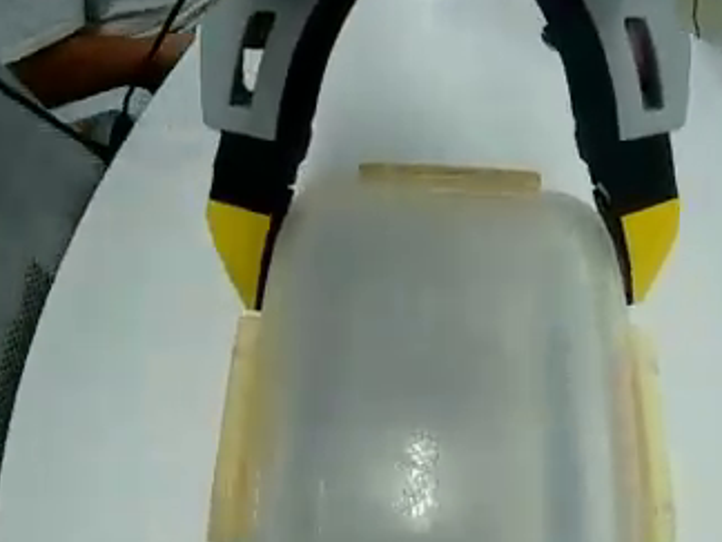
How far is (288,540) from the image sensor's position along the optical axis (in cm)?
10.1

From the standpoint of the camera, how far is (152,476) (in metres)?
0.18

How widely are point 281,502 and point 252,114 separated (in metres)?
0.10

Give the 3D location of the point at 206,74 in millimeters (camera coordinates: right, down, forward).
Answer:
(-42, -53, 113)

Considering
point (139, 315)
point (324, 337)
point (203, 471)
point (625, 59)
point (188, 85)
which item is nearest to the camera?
point (625, 59)

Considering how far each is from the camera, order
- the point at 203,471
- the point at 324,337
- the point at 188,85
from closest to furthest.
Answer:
the point at 324,337 → the point at 203,471 → the point at 188,85

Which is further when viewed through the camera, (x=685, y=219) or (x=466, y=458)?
(x=685, y=219)

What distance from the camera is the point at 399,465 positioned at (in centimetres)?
10.9

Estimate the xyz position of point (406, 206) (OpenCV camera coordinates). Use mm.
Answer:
(15, -22, 154)

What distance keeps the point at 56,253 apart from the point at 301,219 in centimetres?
23.0

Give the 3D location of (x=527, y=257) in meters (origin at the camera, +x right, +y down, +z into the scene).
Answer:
(0.051, -0.005, 0.140)

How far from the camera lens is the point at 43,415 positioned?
0.20 m

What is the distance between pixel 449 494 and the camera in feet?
0.34

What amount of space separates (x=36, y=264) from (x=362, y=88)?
0.25 m

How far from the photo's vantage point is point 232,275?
152 mm

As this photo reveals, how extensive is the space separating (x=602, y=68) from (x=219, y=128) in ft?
0.33

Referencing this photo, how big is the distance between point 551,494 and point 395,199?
0.339 ft

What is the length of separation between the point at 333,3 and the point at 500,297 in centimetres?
9.5

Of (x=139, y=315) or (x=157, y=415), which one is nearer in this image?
(x=157, y=415)

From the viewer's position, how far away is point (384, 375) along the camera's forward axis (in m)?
0.12

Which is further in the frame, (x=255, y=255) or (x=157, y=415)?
(x=157, y=415)

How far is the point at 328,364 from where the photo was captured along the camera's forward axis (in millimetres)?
126

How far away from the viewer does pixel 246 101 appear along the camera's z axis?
4.68 inches
